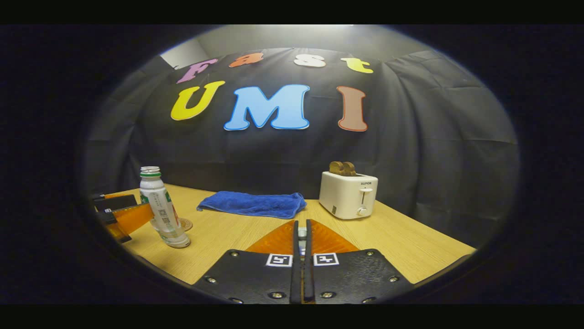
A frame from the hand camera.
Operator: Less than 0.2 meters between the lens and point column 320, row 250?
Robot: Yes.
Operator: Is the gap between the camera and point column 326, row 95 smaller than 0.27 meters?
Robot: No.
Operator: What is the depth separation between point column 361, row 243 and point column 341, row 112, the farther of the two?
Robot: The additional distance from the camera to point column 341, row 112, beyond point column 361, row 243, is 0.282 meters.
